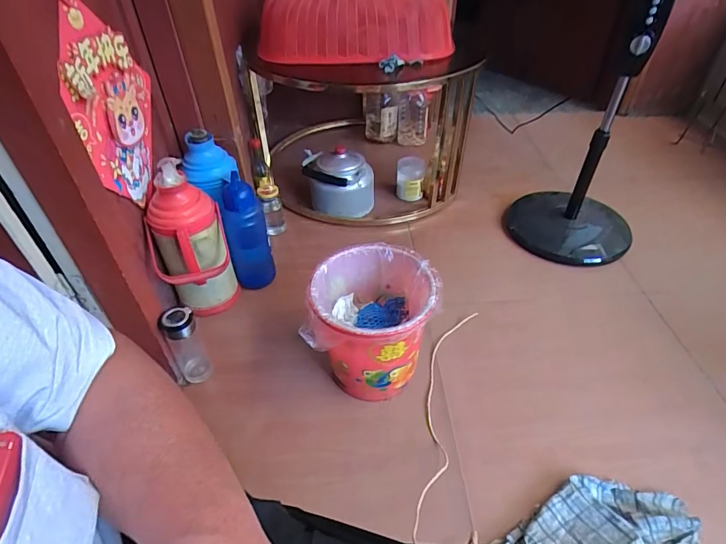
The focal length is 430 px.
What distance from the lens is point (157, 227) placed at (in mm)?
932

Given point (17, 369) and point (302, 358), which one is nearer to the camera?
point (17, 369)

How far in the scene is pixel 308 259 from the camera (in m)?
1.266

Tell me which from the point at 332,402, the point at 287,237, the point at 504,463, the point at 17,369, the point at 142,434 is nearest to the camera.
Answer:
the point at 17,369

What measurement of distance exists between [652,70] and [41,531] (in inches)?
100.46

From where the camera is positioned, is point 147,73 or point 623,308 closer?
point 147,73

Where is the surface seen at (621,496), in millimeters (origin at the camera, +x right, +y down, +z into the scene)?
(467, 405, 781)

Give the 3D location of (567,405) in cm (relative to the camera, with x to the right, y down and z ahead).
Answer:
(44.1, 28.8, 93.3)

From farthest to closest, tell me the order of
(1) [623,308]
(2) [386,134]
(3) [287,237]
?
1. (2) [386,134]
2. (3) [287,237]
3. (1) [623,308]

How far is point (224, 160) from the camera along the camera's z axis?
1087 mm

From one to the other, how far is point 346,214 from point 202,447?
118.3 centimetres

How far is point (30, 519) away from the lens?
201 millimetres

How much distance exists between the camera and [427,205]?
146.8 centimetres

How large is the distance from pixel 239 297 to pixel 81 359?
87.7 cm

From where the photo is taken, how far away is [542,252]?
4.371 ft

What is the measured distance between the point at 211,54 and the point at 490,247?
3.034 feet

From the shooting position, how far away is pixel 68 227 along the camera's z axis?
0.687m

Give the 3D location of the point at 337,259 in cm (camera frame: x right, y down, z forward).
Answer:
(-5.3, -2.7, 90.5)

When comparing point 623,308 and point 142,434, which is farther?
point 623,308

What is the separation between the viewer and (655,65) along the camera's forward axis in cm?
197.8

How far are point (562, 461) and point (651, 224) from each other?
2.897ft

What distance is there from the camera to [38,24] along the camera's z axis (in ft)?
1.918

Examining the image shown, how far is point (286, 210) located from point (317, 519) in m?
1.129
